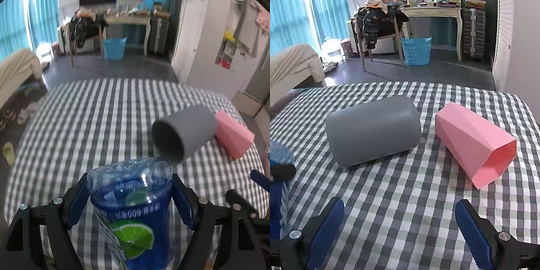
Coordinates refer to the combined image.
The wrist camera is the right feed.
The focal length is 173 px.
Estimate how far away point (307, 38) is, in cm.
254.2
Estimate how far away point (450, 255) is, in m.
0.135
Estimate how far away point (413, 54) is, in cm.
170.0
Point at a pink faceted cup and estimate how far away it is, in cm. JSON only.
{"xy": [477, 144], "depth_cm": 15.1}
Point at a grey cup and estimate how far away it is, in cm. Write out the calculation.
Location: (372, 130)
Edge pixels: (329, 144), (419, 116)
Size in pixels = sqrt((419 - 329)**2 + (144 - 116)**2) = 94 px
Physical size ~ 10.4 cm
Depth = focal length * physical size / size in pixels = 173 * 10.4 / 94 = 19.1 cm
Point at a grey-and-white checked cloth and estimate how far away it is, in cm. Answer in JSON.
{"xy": [400, 204], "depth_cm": 17.9}
